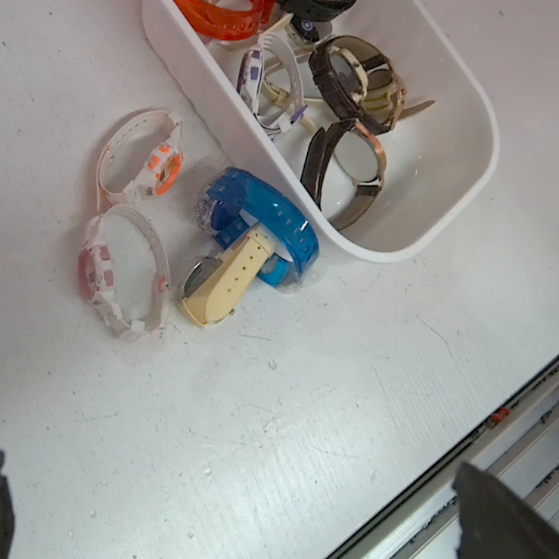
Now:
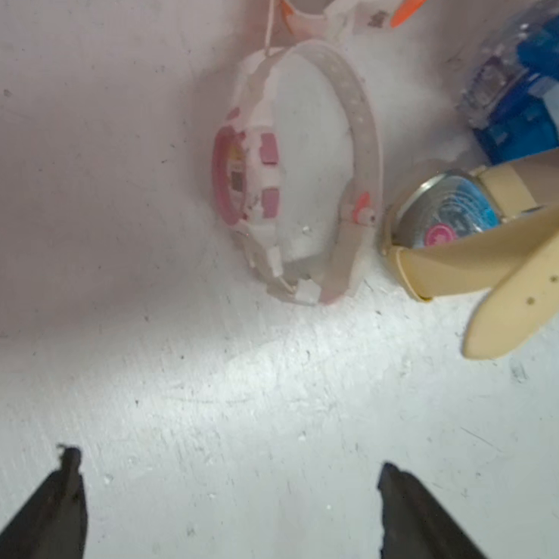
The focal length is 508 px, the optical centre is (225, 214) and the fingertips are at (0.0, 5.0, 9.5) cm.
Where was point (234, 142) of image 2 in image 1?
[87, 256]
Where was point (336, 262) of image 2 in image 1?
[154, 315]
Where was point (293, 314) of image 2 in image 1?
[137, 353]
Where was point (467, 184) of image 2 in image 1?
[213, 262]
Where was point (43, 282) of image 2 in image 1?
out of view
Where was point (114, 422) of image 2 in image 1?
[33, 446]
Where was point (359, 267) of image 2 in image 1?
[164, 312]
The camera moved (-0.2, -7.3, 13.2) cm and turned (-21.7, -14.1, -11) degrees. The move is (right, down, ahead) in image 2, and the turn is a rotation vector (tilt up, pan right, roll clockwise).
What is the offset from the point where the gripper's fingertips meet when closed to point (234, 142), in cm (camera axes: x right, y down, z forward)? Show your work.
Match in image 1: (87, 256)
Lens distortion: small, but non-square pixels can throw off triangulation
Depth by eye ≈ 14.0 cm
Right of the camera = (x - centre x) * depth / focal length = (234 - 225) * 14.0 / 508 = 0.2 cm
Down from the camera = (y - centre y) * depth / focal length = (142 - 214) * 14.0 / 508 = -2.0 cm
From the fingertips = (right, down, depth) - fingertips = (0.2, -2.0, 14.0) - (0.0, 5.0, 9.5) = (0.2, -7.0, 4.5) cm
If I closed now, would that point be between the fingertips? no
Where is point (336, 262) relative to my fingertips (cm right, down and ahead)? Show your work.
Match in image 1: (154, 315)
Lens distortion: small
With the camera's turn undone = (154, 315) rotated by (21.7, 14.1, 11) degrees = (281, 117)
Parallax in y = 117 - 262 = -145 px
Pixels from centre = 117 - 214 = -97 px
Depth = (focal length * move down - pixels from centre * move ahead) / parallax = (508 * (-7.3) - (-97) * 13.2) / (-145) = (-3708.4 - (-1280.4)) / (-145) = -2428 / (-145) = 16.7 cm
Right of the camera = (x - centre x) * depth / focal length = (336 - 225) * 16.7 / 508 = 3.6 cm
Down from the camera = (y - centre y) * depth / focal length = (262 - 214) * 16.7 / 508 = 1.6 cm
From the fingertips = (right, down, depth) - fingertips = (3.6, 1.6, 16.7) - (0.0, 5.0, 9.5) = (3.6, -3.4, 7.2) cm
If I closed now, would that point be between the fingertips? no
